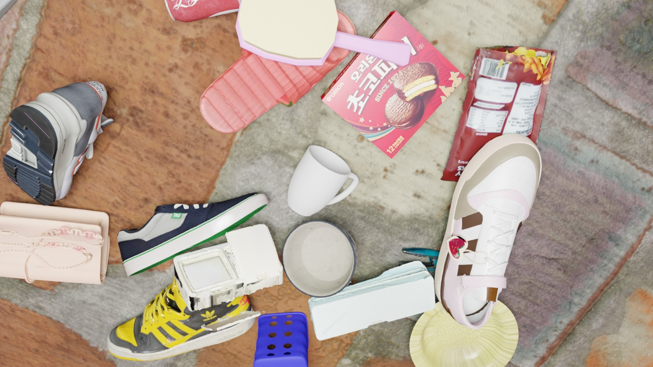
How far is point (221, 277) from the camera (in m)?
0.605
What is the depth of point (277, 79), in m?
0.609
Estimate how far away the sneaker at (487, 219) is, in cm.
66.5
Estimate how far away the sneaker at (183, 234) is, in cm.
69.6
